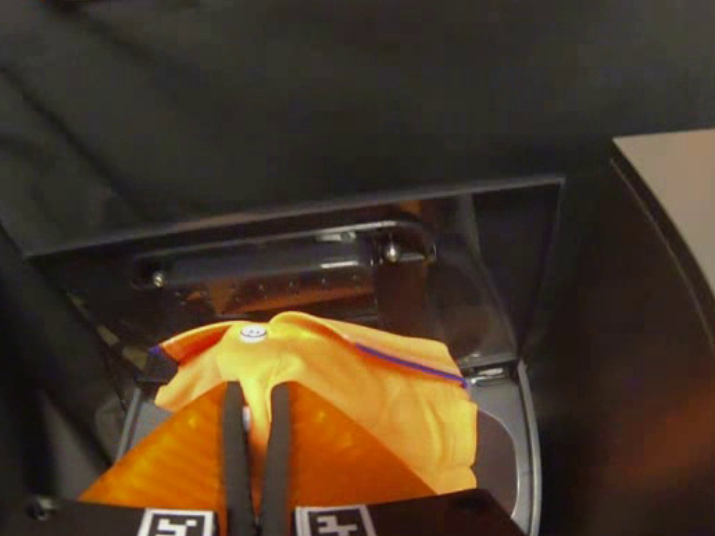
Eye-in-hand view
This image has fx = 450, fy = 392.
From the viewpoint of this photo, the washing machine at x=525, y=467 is 33 cm away.
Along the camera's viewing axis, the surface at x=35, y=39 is 47 cm out.
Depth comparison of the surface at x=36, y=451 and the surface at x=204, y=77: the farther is the surface at x=36, y=451.
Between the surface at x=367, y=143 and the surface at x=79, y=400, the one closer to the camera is the surface at x=367, y=143.
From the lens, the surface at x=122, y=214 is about 79 cm away.
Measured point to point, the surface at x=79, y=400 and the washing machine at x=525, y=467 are 97 cm apart.
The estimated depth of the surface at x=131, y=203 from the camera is 77 cm.
